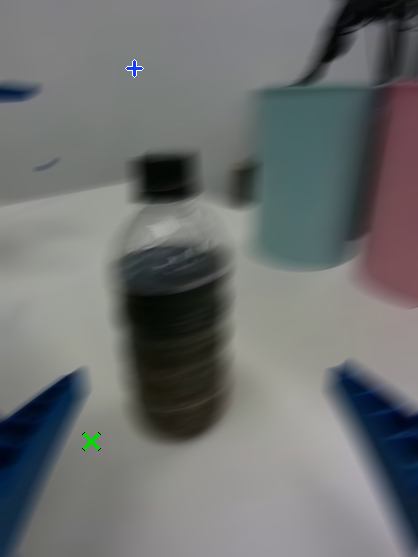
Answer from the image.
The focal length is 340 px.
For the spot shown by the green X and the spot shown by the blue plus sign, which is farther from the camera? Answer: the spot shown by the blue plus sign
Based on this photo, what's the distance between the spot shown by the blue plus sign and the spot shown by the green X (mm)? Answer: around 1530 mm
